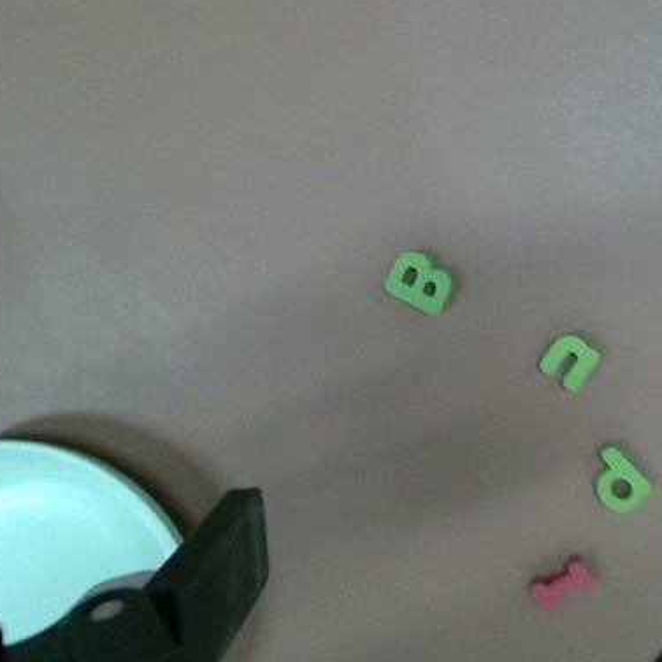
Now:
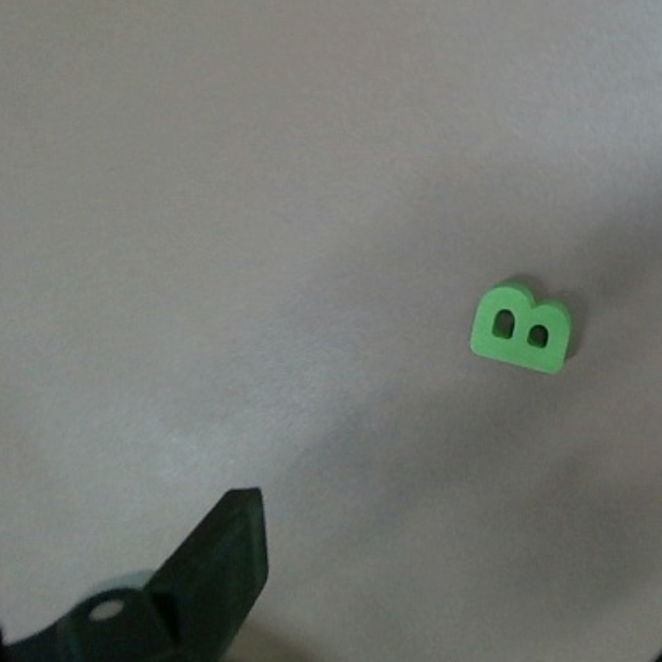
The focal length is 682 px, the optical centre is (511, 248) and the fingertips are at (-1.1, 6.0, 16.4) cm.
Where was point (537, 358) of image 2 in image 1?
[425, 302]
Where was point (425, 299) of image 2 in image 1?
[361, 249]
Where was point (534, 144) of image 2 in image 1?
[456, 169]
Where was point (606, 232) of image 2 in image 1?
[487, 235]
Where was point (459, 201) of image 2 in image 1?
[399, 191]
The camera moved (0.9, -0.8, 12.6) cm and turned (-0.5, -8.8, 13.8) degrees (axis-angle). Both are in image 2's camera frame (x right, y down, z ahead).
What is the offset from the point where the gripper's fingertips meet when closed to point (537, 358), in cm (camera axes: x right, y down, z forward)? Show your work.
In image 1: (425, 302)
Lens distortion: small
Corrected for the turn = (425, 302) rotated by (0.5, 8.8, -13.8) degrees = (544, 302)
Parallax in y = 302 - 358 = -56 px
Pixels from centre = 302 - 248 = 54 px
Depth = (focal length * move down - pixels from centre * move ahead) / parallax = (682 * (-0.8) - 54 * 12.6) / (-56) = (-545.6 - 680.4) / (-56) = -1226 / (-56) = 21.9 cm
Right of the camera = (x - centre x) * depth / focal length = (537 - 511) * 21.9 / 682 = 0.8 cm
Down from the camera = (y - centre y) * depth / focal length = (358 - 248) * 21.9 / 682 = 3.5 cm
From the fingertips = (right, down, depth) - fingertips = (0.8, 3.5, 21.9) - (-1.1, 6.0, 16.4) = (1.9, -2.5, 5.5) cm
Is that point where the fingertips would close? no
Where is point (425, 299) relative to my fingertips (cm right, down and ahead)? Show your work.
In image 1: (361, 249)
Lens distortion: small
Corrected for the turn = (361, 249) rotated by (0.5, 8.8, -13.8) degrees = (471, 266)
Parallax in x = 471 - 425 = 46 px
Pixels from centre = 471 - 511 = -40 px
Depth = (focal length * move right - pixels from centre * move ahead) / parallax = (682 * 0.9 - (-40) * 12.6) / 46 = (613.8 - (-504)) / 46 = 1117.8 / 46 = 24.3 cm
Right of the camera = (x - centre x) * depth / focal length = (425 - 511) * 24.3 / 682 = -3.1 cm
Down from the camera = (y - centre y) * depth / focal length = (299 - 248) * 24.3 / 682 = 1.8 cm
From the fingertips = (right, down, depth) - fingertips = (-3.1, 1.8, 24.3) - (-1.1, 6.0, 16.4) = (-2.0, -4.2, 7.9) cm
Is that point where the fingertips would close? no
